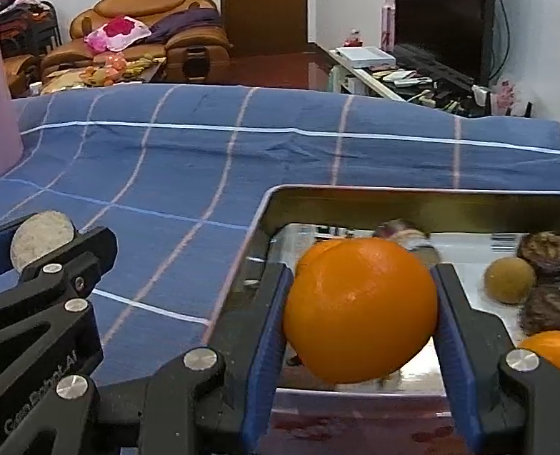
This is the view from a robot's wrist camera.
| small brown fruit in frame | 1 |
